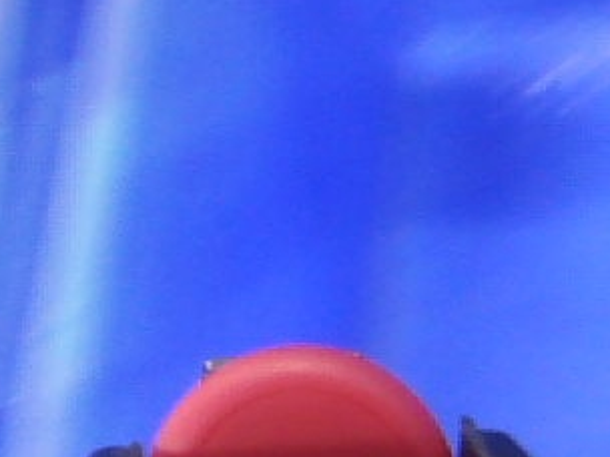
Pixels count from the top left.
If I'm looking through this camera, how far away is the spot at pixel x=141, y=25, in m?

Approximately 0.275 m.

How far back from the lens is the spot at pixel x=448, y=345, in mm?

Looks like 371 mm.

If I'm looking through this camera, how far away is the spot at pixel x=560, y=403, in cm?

Approximately 34.7 cm.

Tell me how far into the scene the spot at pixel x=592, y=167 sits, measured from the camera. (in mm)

362 mm from the camera.

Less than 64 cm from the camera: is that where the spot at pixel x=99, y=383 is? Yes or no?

yes

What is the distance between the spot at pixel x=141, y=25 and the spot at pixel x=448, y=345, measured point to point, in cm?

Approximately 17.1 cm.

